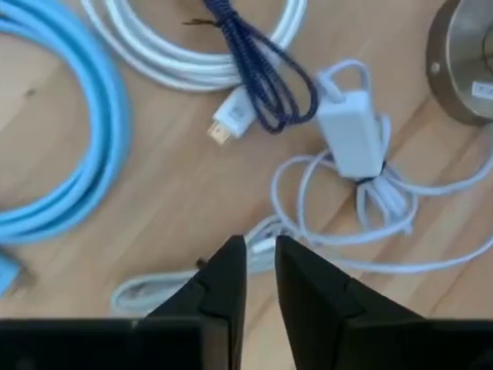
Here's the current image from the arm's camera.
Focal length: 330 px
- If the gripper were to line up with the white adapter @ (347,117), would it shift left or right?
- Right.
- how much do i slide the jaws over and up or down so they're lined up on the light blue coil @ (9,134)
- 12.6 centimeters to the left, then 2.3 centimeters up.
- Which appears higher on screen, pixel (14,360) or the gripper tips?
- The gripper tips.
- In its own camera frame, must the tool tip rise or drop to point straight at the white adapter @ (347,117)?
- Up.
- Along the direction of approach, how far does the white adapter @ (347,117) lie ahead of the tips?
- 7.3 centimeters.
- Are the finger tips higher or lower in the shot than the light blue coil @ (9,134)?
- Lower.
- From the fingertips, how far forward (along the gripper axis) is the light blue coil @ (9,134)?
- 7.7 centimeters.
